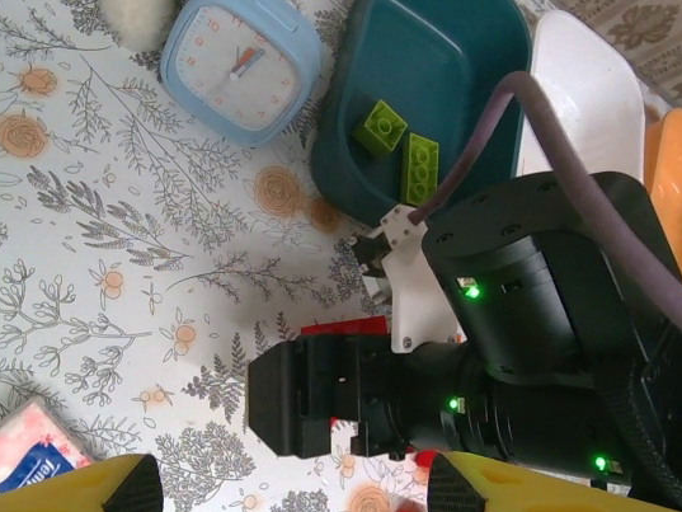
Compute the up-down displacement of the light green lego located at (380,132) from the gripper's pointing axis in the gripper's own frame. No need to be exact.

17 millimetres up

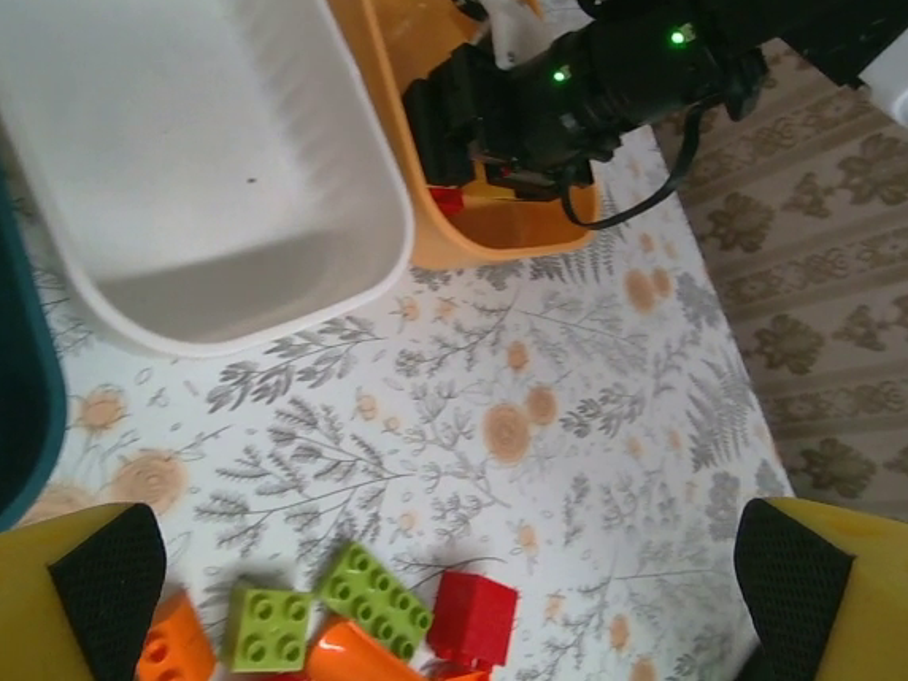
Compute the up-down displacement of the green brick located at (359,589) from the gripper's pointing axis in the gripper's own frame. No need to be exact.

189 millimetres down

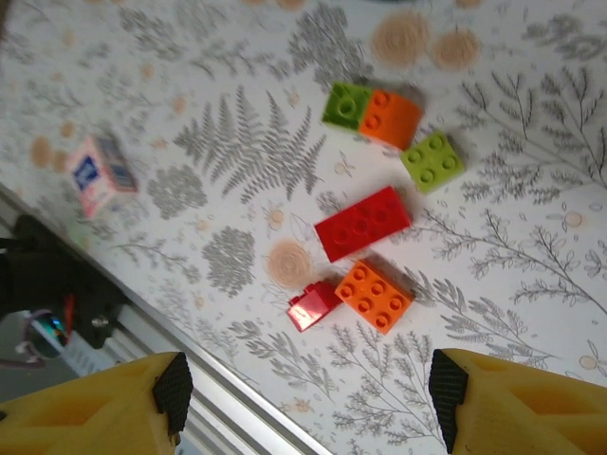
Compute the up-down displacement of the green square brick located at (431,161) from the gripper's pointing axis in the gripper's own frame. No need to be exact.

7 millimetres up

